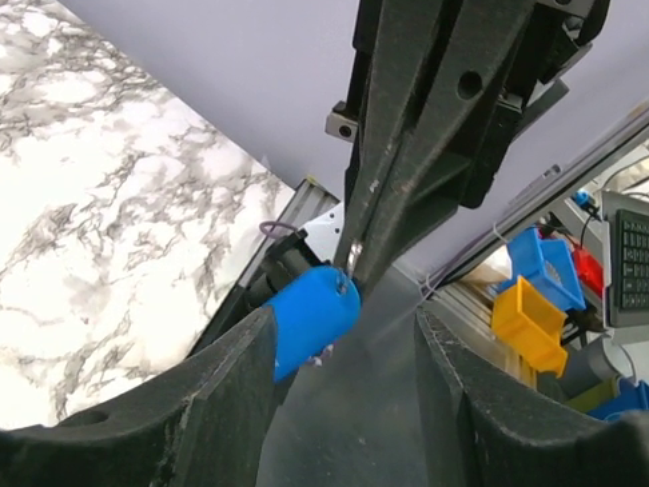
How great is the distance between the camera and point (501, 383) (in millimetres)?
88

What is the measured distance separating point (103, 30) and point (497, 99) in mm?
835

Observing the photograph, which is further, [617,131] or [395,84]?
[617,131]

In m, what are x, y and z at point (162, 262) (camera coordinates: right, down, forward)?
(-0.199, 0.023, 0.663)

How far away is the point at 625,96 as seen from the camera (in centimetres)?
69.7

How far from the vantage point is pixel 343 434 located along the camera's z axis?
26.33 inches

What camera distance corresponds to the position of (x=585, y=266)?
135.7 cm

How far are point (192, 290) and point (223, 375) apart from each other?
58.8cm

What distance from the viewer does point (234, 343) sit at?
11.5 cm

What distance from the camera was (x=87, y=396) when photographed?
52.2 cm

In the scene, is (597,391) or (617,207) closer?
(617,207)

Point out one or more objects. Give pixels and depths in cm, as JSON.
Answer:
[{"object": "blue tag", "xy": [314, 316], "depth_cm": 16.3}]

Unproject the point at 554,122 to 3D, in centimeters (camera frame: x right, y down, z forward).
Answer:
(33.8, -17.8, 74.3)

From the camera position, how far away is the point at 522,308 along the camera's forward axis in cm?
103.8

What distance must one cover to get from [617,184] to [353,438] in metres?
1.41

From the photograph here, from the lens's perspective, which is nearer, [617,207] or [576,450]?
[576,450]

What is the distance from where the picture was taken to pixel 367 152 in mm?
174

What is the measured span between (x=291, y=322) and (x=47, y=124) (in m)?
0.64
